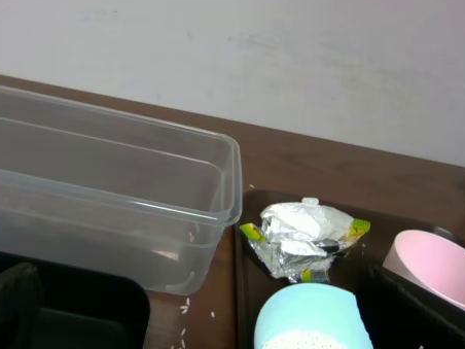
Which way along the left-right axis of the frame is the hand from the light-blue cup at [310, 307]? Answer: Left.
Holding the gripper in place, does the brown serving tray at [257, 285] have to shift left to align with it horizontally? Write 1 for yes and 0 for no. Answer: 1
